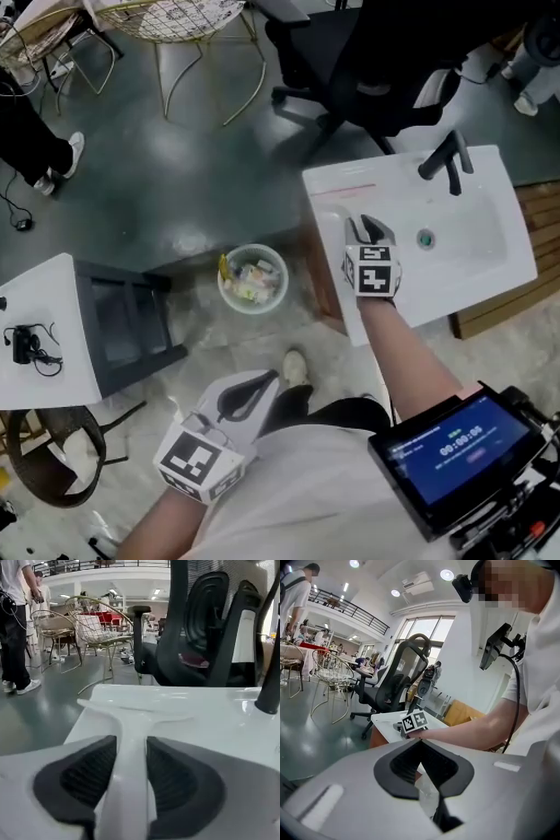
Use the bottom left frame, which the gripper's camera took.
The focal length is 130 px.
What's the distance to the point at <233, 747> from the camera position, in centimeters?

14.4

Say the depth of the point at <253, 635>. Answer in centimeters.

31.1

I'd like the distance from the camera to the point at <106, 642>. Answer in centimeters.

81.7

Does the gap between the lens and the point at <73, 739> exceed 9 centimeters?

yes

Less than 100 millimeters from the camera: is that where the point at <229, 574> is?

no

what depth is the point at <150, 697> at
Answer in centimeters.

21.8

